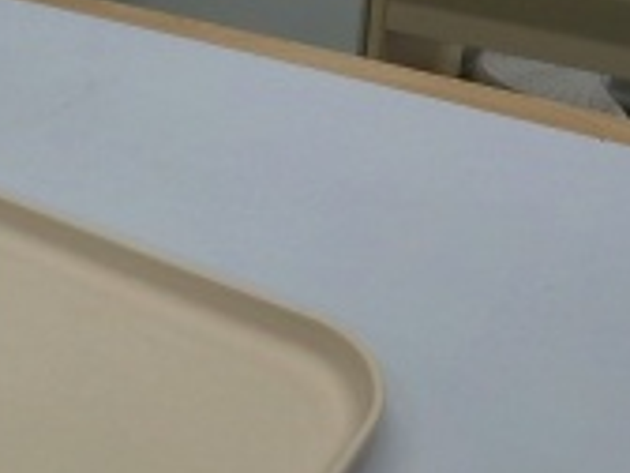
Query: Check whether the distance from the camera to the tray at (95, 381) exceeds 100 mm. Write 1 for yes and 0 for no.
Result: 1
Query: At what distance from the camera does pixel (219, 320) appear, in mm?
Result: 252
Query: What is the distance between the camera and pixel (388, 110), in mm?
Result: 421
